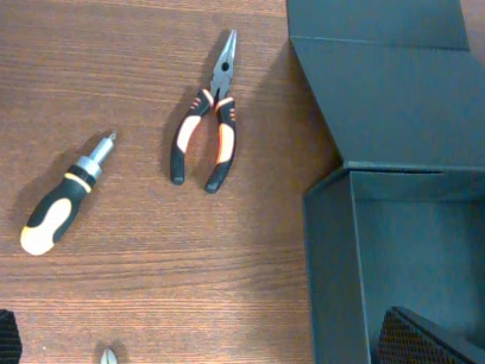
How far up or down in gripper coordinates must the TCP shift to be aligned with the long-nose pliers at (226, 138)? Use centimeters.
down: 3.3 centimeters
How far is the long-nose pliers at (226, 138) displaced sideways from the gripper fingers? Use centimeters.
right: 2.2 centimeters
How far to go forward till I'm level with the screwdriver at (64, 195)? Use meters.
about 0.195 meters
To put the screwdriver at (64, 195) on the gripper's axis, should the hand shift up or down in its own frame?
down
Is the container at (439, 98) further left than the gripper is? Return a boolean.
false
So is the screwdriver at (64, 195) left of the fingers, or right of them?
left
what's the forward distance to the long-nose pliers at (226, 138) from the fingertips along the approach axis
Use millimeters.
about 252 millimeters
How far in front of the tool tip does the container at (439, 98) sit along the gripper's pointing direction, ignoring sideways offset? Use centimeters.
about 27.7 centimeters
